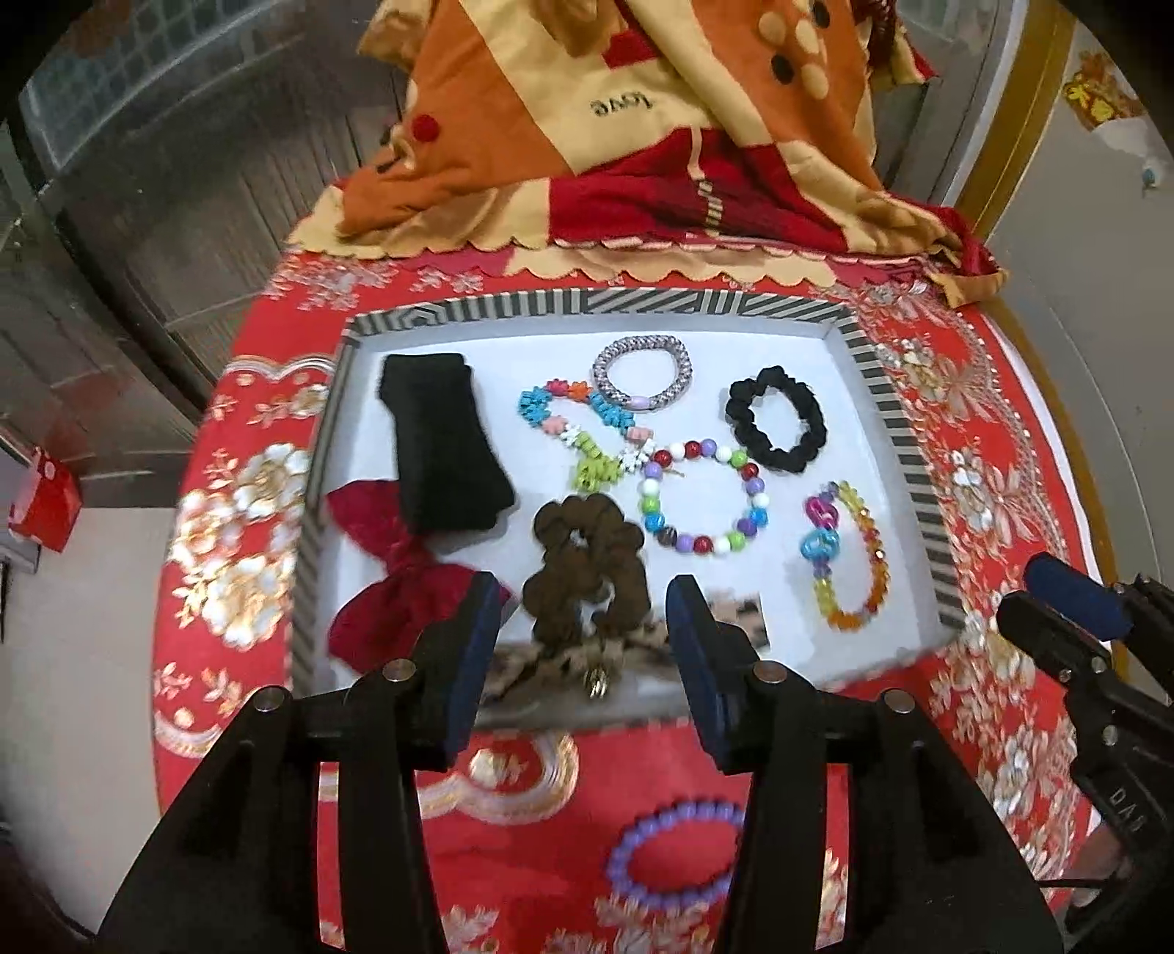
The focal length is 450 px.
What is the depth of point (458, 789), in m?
0.169
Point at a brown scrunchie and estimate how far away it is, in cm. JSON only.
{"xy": [588, 565], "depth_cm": 19.1}
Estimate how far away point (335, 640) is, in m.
0.156
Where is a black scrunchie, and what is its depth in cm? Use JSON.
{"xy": [774, 419], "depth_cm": 25.5}
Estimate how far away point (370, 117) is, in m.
0.407
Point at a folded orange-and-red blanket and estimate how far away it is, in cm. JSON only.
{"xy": [661, 147], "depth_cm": 32.5}
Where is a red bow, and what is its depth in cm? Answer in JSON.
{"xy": [396, 565], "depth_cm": 19.3}
